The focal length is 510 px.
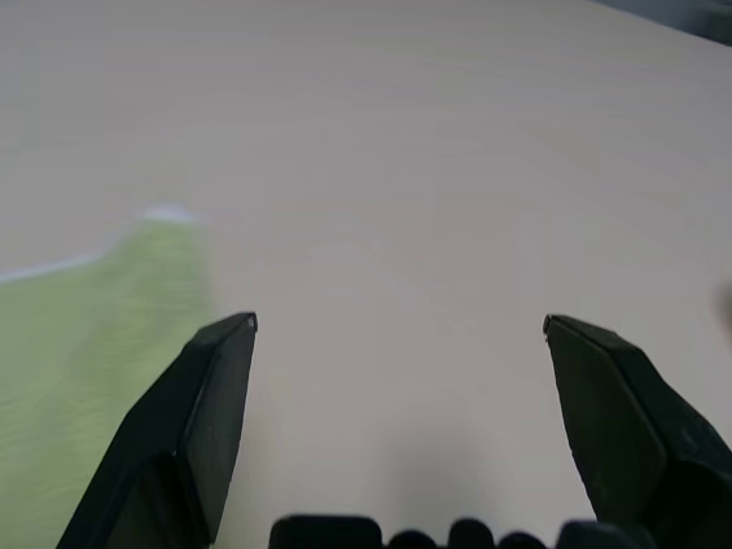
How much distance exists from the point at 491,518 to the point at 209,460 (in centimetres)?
12.9

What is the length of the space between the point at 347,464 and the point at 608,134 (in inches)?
16.09

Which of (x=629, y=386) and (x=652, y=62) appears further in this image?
(x=652, y=62)

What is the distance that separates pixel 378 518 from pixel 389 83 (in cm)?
42.0

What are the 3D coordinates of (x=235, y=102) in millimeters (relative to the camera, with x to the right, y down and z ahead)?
(-108, -141, 419)

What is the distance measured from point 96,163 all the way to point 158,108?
3.67 inches

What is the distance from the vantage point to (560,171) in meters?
0.396

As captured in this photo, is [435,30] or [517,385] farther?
[435,30]

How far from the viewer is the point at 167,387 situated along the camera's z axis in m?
0.086

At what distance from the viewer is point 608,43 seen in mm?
737

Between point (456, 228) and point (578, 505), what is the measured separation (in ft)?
0.566

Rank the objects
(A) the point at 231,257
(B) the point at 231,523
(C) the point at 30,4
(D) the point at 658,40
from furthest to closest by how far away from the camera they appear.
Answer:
1. (D) the point at 658,40
2. (C) the point at 30,4
3. (A) the point at 231,257
4. (B) the point at 231,523

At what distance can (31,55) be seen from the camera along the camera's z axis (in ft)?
1.456

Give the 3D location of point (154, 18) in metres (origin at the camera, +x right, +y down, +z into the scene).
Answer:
(-0.235, -0.284, 0.562)

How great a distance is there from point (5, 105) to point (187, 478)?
0.405 metres

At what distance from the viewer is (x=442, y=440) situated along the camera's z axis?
20.2 cm

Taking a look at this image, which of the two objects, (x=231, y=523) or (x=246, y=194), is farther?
(x=246, y=194)

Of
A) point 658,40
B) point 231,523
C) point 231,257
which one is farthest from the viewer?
point 658,40

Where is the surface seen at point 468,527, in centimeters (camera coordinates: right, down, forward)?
(1.2, 3.0, 6.1)

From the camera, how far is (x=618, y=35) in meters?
0.779

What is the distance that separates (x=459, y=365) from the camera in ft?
0.760

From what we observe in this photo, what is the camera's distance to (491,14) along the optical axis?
2.555 ft

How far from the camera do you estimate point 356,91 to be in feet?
1.540
